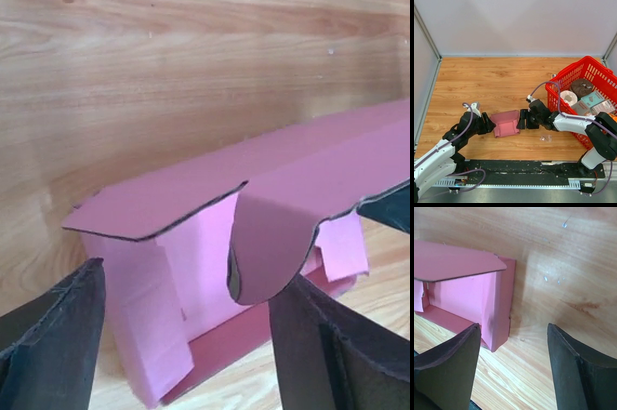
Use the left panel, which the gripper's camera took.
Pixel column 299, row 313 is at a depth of eleven centimetres.
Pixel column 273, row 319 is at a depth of fourteen centimetres.
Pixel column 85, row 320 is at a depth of twelve centimetres.
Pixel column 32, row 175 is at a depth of seventeen centimetres.
